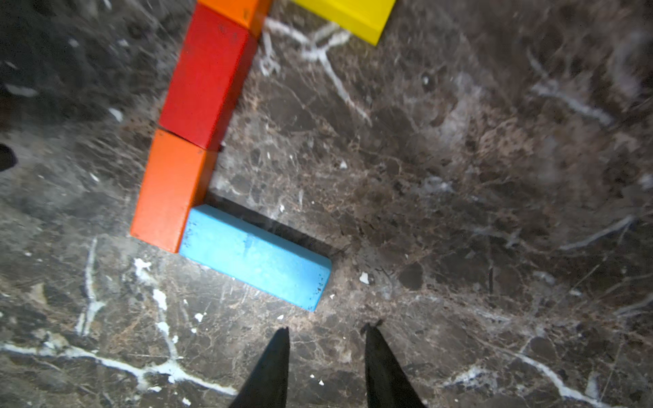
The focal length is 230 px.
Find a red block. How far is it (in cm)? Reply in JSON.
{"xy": [218, 50], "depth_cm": 11.6}
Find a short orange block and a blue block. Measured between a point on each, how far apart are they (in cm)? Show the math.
Short orange block: at (180, 163), depth ≈ 12.6 cm
Blue block: at (223, 242), depth ≈ 13.4 cm
Difference across the image ≈ 4.7 cm
Depth difference = 13.4 - 12.6 = 0.8 cm
Total distance = √(difference across the image² + depth difference²) = √(4.7² + 0.8²) = 4.8 cm
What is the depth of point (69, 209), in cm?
14.8
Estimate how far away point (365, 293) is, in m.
0.149
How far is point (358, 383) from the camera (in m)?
0.160
